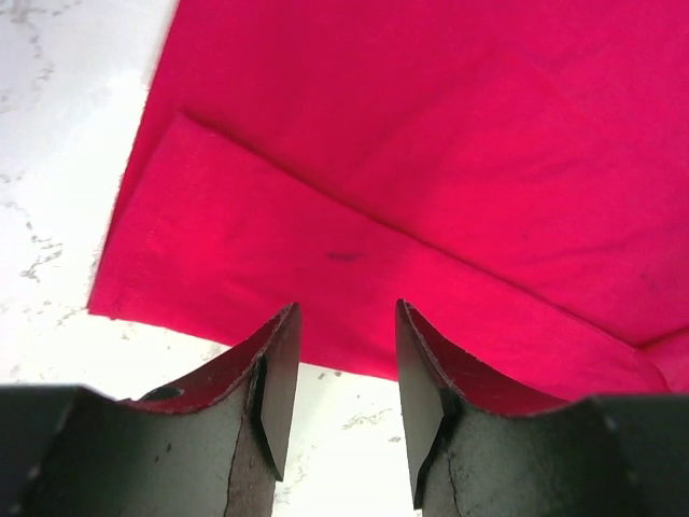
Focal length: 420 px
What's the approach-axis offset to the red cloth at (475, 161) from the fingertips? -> About 130 mm.
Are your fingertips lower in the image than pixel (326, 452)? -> No.
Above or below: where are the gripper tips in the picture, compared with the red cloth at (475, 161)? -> The gripper tips appear below the red cloth at (475, 161) in the picture.
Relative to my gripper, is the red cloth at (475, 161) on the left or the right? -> Pretty sure it's right.
